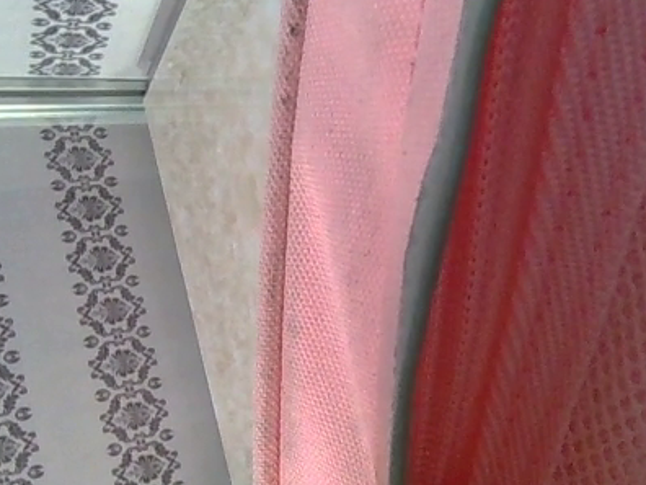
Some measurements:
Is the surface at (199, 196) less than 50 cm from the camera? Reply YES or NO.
NO
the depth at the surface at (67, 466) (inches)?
about 26.8 in
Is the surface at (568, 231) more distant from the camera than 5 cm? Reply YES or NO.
YES
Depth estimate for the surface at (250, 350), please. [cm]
about 56.9 cm
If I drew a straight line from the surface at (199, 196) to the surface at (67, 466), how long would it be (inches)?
about 12.5 in
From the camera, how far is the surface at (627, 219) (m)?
about 0.096 m
